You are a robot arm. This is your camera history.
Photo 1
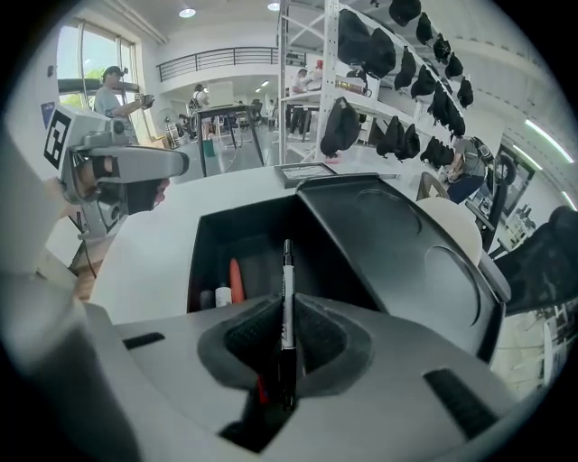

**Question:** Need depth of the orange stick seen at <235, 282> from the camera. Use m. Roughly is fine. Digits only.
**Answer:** 0.14

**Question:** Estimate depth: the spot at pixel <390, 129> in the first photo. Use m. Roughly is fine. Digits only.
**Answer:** 0.52

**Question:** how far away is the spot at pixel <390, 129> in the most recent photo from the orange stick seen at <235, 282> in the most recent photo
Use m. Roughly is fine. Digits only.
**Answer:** 0.93

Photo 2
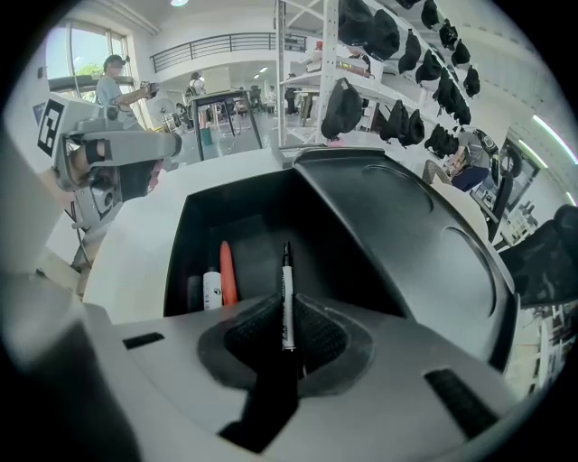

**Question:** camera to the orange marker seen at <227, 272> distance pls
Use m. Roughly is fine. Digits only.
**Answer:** 0.12

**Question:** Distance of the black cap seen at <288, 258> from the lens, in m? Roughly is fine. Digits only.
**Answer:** 0.13

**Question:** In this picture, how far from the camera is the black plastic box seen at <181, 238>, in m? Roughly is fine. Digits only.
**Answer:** 0.10

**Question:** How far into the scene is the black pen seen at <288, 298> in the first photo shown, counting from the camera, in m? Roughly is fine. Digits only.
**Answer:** 0.11

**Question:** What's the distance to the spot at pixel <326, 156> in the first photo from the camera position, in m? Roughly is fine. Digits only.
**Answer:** 0.59

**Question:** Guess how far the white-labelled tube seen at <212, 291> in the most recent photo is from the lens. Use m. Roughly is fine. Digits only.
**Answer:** 0.10

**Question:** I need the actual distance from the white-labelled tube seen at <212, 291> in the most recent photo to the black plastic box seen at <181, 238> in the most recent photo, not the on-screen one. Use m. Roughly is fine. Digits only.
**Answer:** 0.05

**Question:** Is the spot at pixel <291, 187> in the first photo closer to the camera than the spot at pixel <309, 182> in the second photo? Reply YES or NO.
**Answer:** NO.

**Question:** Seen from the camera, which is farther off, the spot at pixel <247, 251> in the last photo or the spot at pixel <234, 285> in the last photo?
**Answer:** spot at pixel <247, 251> in the last photo

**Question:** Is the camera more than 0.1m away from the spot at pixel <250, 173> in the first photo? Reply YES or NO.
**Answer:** YES.

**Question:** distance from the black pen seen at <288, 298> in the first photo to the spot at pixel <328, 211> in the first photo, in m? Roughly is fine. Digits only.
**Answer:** 0.09

